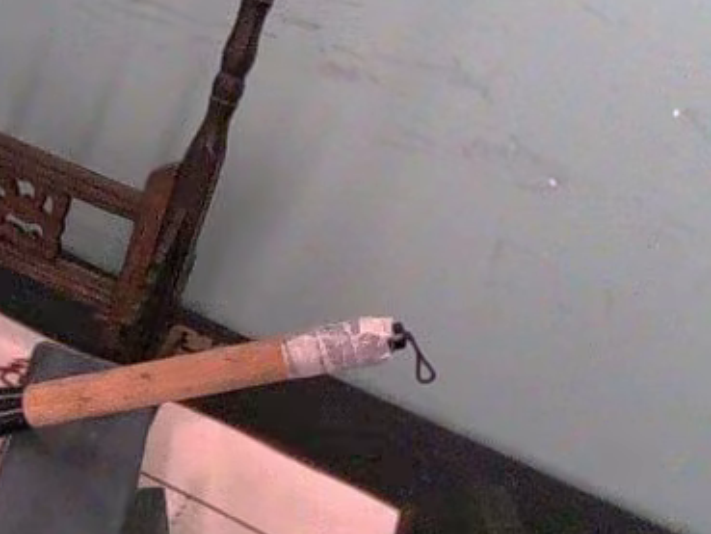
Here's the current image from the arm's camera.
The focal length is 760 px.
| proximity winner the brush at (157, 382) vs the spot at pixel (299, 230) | The brush at (157, 382). |
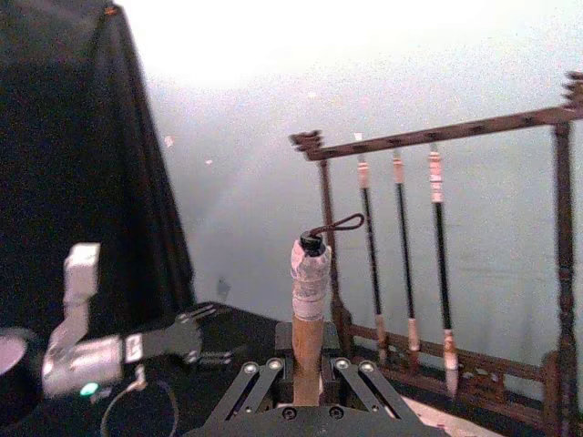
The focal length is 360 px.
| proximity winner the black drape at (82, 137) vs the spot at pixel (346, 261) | The spot at pixel (346, 261). |
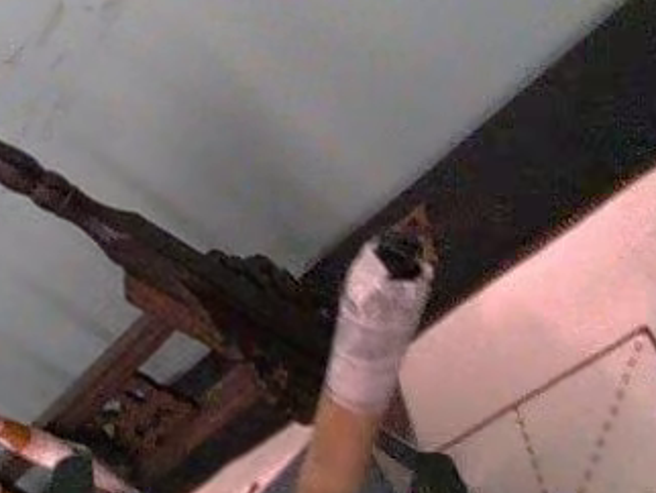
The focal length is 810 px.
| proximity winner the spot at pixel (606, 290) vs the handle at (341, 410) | The handle at (341, 410). |
